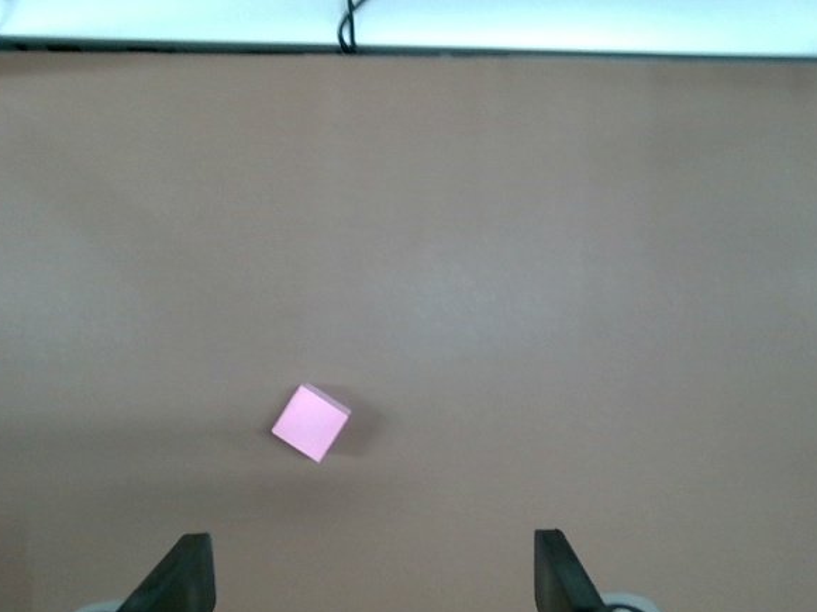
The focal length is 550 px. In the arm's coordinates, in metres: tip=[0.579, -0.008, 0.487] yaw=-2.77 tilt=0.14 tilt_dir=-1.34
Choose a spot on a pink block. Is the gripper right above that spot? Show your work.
Pink block: at (313, 418)
Where the gripper would land: (391, 398)
Offset right in the image ≈ -0.084 m
Offset up in the image ≈ -0.015 m
Image right, in the arm's axes = (cos(yaw), sin(yaw)) = (cos(-2.77), sin(-2.77)) = (-0.932, -0.363)
Image up, in the arm's axes = (-sin(yaw), cos(yaw)) = (0.363, -0.932)
Move = offset right × image right + offset up × image up = -0.084 × (-0.932, -0.363) + (-0.015) × (0.363, -0.932) = (0.073, 0.044) m
New position = tip + move = (0.579, -0.008) + (0.073, 0.044) = (0.652, 0.036) m
Distance to move = √(0.073² + 0.044²) = 0.085 m
Lined up (within 0.02 m)? 0.085 ≥ 0.02, so no
